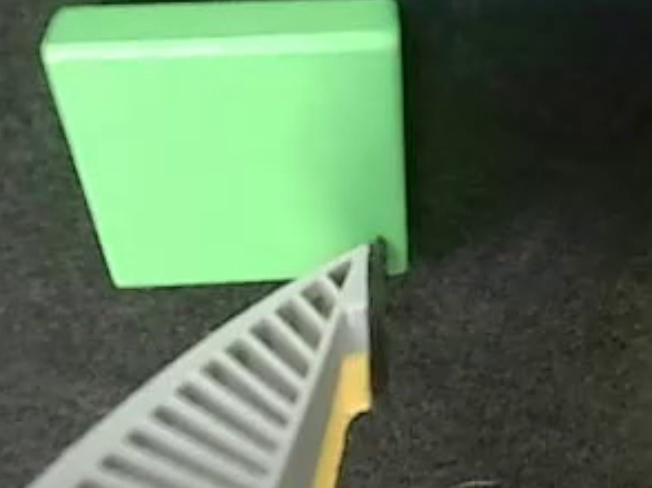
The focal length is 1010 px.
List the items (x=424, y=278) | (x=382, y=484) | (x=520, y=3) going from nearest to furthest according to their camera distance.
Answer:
1. (x=520, y=3)
2. (x=424, y=278)
3. (x=382, y=484)

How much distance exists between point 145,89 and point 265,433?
0.037 metres

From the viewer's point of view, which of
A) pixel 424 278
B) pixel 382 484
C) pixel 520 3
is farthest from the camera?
pixel 382 484

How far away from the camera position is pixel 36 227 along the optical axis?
131 mm

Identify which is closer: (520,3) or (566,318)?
(520,3)

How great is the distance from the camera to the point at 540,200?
0.120 metres

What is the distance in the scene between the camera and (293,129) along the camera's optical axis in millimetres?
107

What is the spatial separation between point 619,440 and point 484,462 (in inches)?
0.79

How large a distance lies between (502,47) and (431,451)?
0.227 ft

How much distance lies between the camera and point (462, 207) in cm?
12.2

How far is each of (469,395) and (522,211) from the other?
0.111 ft

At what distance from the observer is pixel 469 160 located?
0.117 m

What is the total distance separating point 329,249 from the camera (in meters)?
0.120

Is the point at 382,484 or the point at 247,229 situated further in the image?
the point at 382,484

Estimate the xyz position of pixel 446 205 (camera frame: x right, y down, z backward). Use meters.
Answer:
(0.015, -0.005, -0.122)

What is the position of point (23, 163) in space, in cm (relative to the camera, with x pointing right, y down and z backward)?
(-3.6, -1.0, -12.4)

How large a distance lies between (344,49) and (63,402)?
0.078m

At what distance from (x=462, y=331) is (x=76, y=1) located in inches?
2.54

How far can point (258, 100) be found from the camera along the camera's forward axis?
10.5cm

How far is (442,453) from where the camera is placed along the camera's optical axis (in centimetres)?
15.3

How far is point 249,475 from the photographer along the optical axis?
0.092 metres

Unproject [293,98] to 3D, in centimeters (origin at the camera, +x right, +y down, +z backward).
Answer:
(-0.3, -1.5, -10.5)

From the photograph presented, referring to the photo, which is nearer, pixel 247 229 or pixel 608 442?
pixel 247 229
